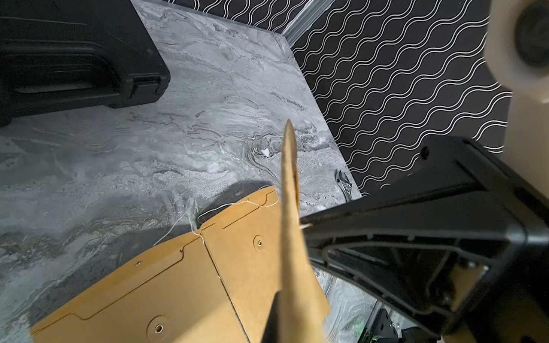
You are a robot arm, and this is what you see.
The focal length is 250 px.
- I'm trying to tell which is farther from the camera, the black tool case at pixel (39, 39) or the spot at pixel (457, 225).
- The black tool case at pixel (39, 39)
- How far away from the viewer does the spot at pixel (370, 171) sit?
- 0.719 metres
- Judging from the image, how far is the black tool case at pixel (39, 39) from the spot at pixel (466, 62)?
- 0.715 metres
- I'd like the distance from the camera to the spot at pixel (466, 62).
- 0.520 metres
